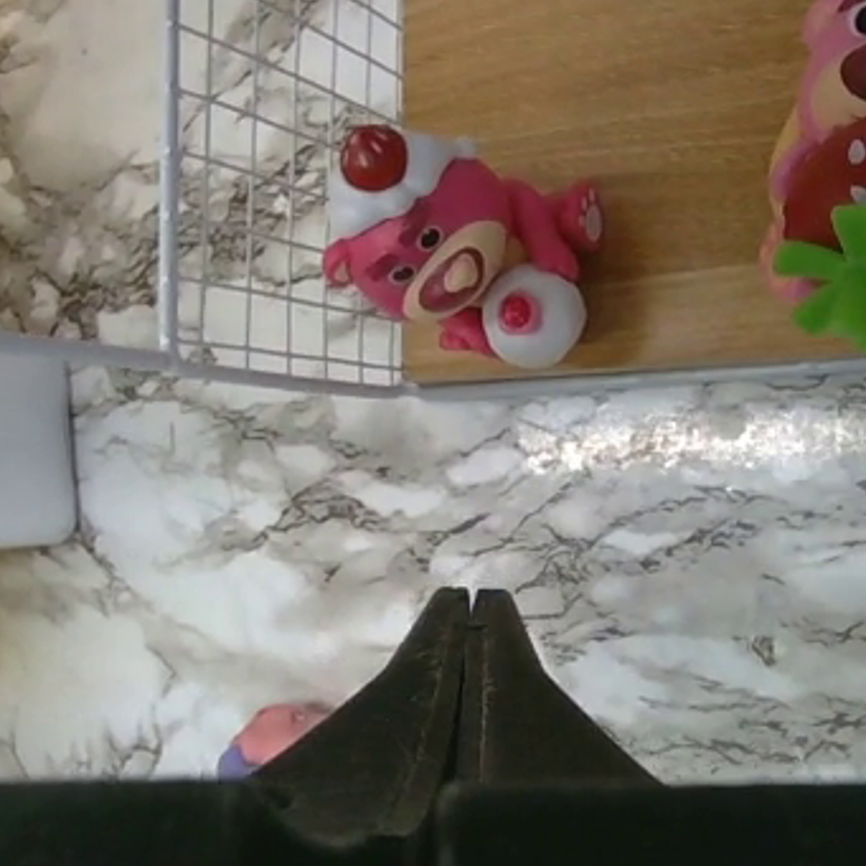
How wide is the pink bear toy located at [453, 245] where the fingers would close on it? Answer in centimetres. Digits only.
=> 3.3
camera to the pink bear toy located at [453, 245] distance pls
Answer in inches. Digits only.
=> 7.7
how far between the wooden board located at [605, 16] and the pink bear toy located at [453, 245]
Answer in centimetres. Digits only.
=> 7.6
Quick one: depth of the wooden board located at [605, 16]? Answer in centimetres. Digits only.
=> 22.7
